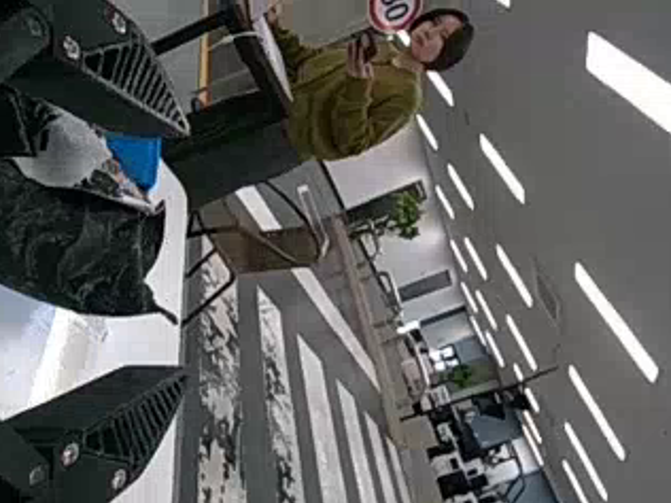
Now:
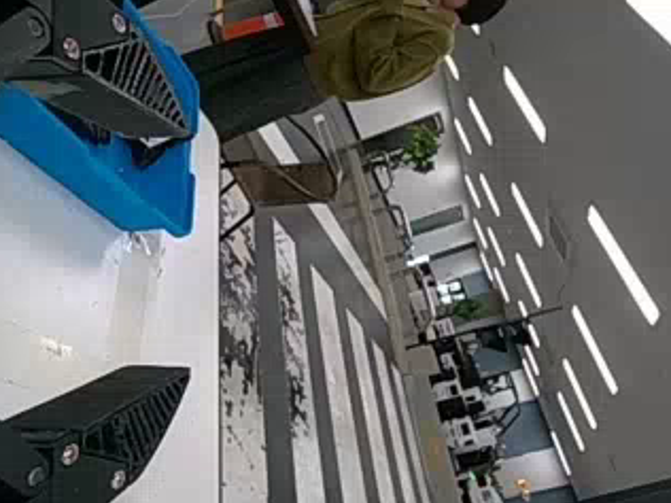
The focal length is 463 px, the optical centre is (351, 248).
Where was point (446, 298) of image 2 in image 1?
[440, 364]
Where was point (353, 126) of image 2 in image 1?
[337, 195]
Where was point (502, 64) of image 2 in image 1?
[477, 133]
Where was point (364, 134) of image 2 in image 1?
[348, 204]
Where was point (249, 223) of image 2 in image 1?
[231, 293]
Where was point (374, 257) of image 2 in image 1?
[363, 325]
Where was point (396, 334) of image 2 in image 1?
[389, 405]
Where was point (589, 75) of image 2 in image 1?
[561, 138]
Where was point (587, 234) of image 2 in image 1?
[576, 293]
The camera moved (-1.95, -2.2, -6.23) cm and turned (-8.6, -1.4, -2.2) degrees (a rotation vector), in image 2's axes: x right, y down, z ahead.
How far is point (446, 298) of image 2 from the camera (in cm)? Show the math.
In image 1: (440, 364)
Lens distortion: small
Corrected for the turn = (440, 364) rotated by (8.6, 1.4, 2.2) degrees = (446, 296)
Disparity in y = 296 - 298 = -2 px, too small to triangulate
Estimated depth ≈ 915.3 cm
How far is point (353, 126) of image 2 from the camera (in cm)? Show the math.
In image 1: (337, 195)
Lens distortion: small
Corrected for the turn = (337, 195) rotated by (8.6, 1.4, 2.2) degrees = (352, 123)
Disparity in y = 123 - 126 = -3 px, too small to triangulate
Estimated depth ≈ 879.7 cm
